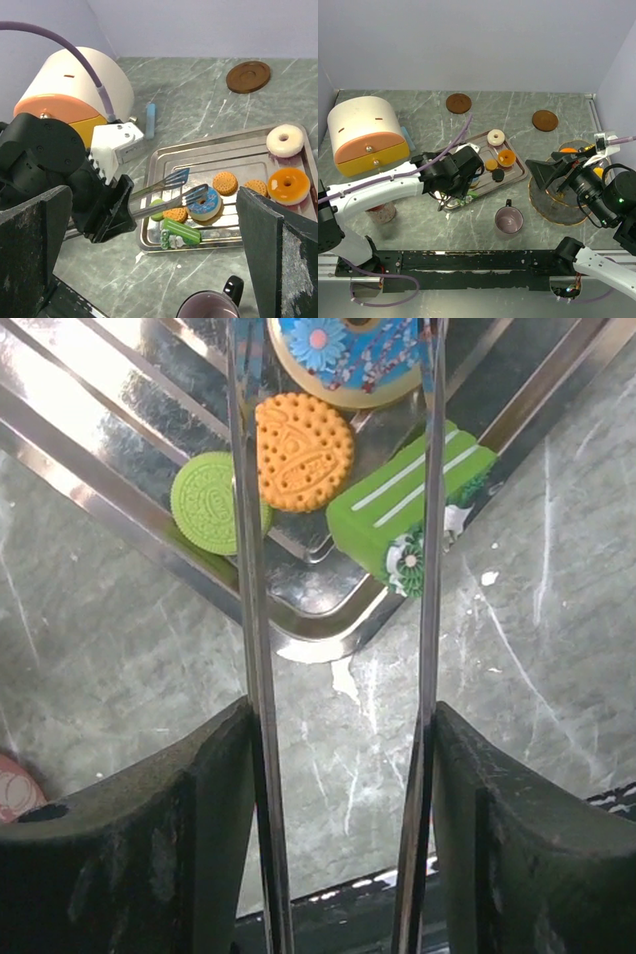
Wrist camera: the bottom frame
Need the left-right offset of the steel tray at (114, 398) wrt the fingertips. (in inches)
About 4.2 in to the left.
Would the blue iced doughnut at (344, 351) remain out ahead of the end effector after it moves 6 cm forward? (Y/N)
Y.
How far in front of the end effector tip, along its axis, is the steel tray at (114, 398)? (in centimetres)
Something like 15.8 cm.
